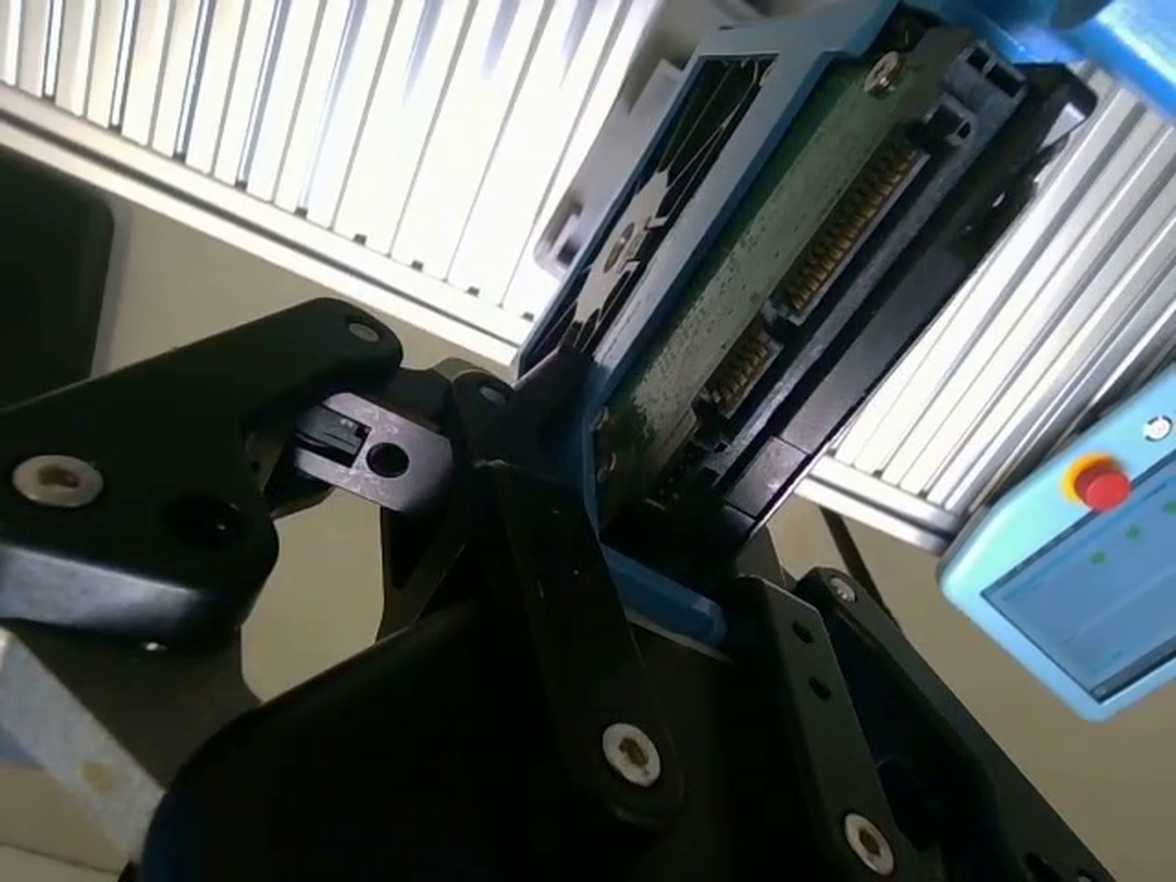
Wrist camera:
Is the breadth of the red button smaller than 6.4 cm? (Y/N) Answer: Y
What's the range from the camera to the red button? Answer: Roughly 47.1 cm
